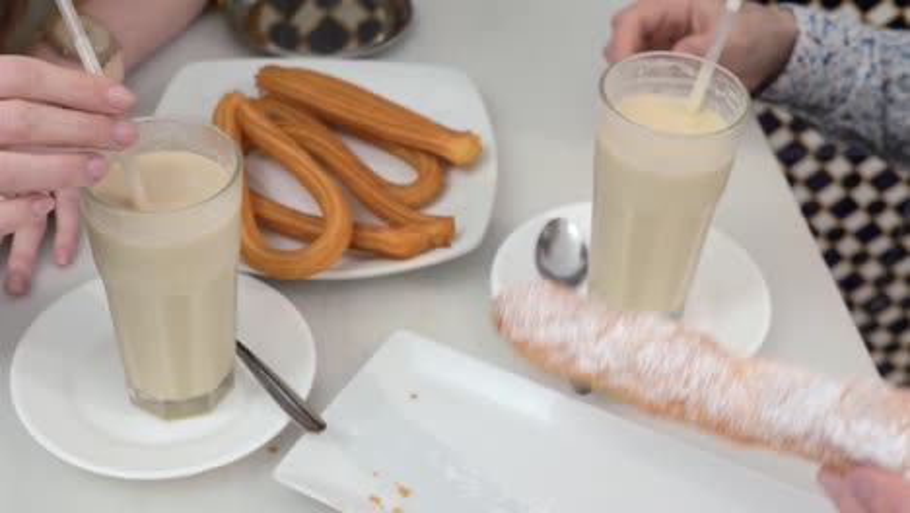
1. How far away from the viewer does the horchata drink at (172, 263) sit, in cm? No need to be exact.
81 cm
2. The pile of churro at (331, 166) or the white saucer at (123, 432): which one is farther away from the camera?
The pile of churro
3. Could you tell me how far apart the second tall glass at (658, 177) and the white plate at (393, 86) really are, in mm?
251 mm
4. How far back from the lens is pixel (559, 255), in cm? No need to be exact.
95 cm
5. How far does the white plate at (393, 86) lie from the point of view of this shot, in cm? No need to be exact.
107 cm
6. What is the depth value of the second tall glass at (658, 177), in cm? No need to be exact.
87 cm
